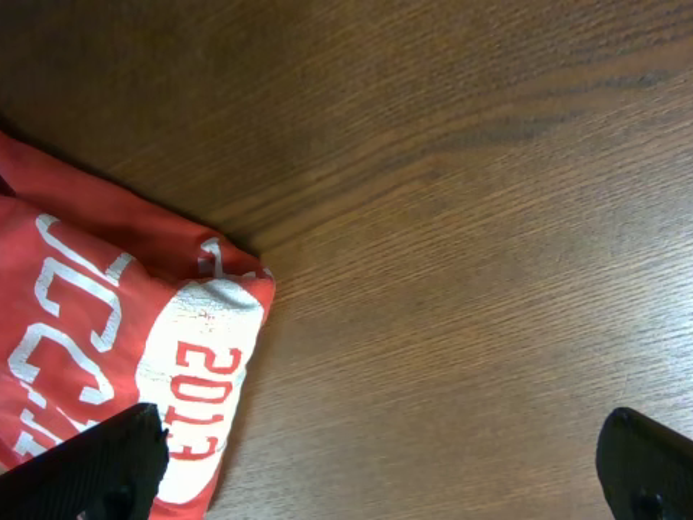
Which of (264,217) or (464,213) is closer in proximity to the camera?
(464,213)

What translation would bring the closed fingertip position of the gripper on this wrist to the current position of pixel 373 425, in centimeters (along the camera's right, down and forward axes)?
(0.8, 5.6, 16.1)

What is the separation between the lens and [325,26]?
0.664 feet

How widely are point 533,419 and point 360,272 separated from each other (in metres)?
0.117

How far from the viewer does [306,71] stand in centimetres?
21.0

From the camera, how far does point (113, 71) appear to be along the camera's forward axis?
9.09 inches

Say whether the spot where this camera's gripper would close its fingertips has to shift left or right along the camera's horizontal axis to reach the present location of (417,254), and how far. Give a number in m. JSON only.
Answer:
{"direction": "right", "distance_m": 0.028}

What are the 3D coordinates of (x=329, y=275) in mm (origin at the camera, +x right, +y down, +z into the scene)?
(-8, 8, 236)

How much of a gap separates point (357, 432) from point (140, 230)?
15.8cm

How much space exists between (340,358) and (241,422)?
0.076m

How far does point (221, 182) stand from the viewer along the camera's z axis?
0.235 meters

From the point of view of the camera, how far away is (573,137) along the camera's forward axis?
0.627ft

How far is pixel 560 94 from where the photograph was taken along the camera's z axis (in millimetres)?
188

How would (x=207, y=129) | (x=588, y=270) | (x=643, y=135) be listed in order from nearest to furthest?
(x=643, y=135), (x=588, y=270), (x=207, y=129)

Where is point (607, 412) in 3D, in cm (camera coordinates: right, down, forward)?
(13.0, 7.6, 22.3)

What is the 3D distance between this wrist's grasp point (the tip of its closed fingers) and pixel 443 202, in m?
0.138

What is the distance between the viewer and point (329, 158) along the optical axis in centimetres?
21.9

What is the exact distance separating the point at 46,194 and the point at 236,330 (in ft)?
0.413

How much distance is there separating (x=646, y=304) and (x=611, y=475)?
0.146 m

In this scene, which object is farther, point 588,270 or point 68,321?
point 68,321

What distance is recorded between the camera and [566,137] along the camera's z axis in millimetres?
192

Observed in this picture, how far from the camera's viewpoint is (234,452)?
284 millimetres

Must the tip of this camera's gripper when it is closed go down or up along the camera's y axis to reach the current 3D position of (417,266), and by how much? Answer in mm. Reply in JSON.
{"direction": "up", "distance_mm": 31}

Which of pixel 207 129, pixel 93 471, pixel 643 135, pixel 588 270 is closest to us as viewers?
pixel 93 471

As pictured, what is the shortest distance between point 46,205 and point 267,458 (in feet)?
0.593

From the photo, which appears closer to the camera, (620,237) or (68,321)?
(620,237)

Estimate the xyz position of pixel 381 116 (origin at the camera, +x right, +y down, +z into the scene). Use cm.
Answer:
(1.6, -6.4, 20.8)
